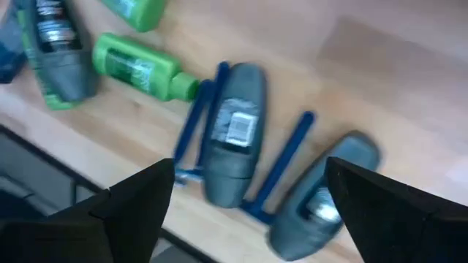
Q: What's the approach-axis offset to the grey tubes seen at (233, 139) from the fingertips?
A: Looks like 66 millimetres.
